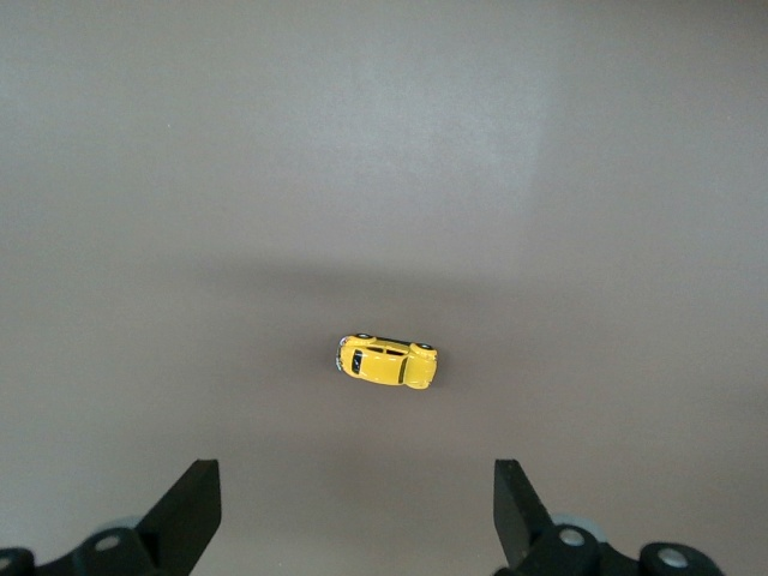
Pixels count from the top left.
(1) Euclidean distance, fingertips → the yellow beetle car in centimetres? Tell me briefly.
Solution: The separation between the fingertips and the yellow beetle car measures 32.3 cm.
